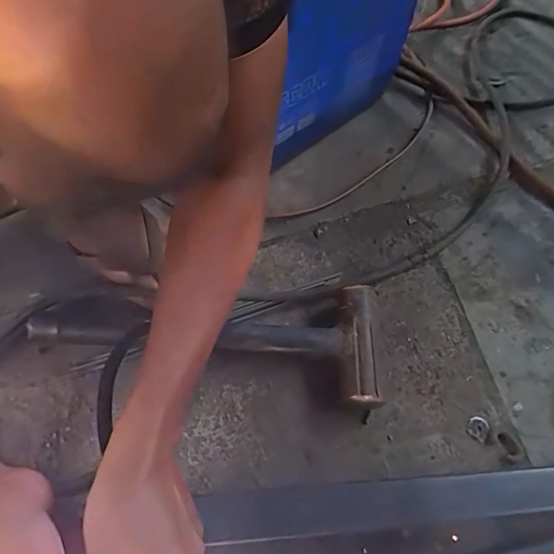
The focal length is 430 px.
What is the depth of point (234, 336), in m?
0.45
